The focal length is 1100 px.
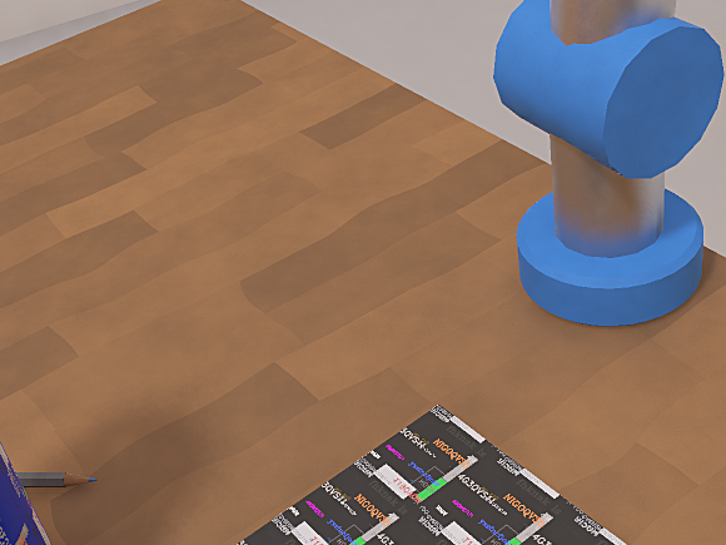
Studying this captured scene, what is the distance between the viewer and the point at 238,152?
0.843 metres

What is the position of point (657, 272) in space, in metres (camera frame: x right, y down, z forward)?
(0.161, 0.000, 0.605)

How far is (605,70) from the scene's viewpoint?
1.750 feet

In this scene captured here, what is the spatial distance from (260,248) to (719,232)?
3.877 feet

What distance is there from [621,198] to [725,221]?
1.243 meters

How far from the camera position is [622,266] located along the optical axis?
612 mm

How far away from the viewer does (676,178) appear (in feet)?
6.133

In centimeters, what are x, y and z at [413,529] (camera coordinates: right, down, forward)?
(2.3, 11.8, 50.8)

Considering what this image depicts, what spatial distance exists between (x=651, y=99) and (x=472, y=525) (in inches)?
8.83

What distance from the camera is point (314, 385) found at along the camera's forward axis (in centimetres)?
62.5

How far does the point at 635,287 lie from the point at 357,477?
0.619 feet

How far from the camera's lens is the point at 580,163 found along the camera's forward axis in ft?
1.928

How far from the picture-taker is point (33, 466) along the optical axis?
23.91 inches

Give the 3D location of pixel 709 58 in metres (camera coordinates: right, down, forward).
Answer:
(0.173, -0.107, 0.554)

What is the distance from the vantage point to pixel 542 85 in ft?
1.863

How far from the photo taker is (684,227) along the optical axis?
2.069 feet
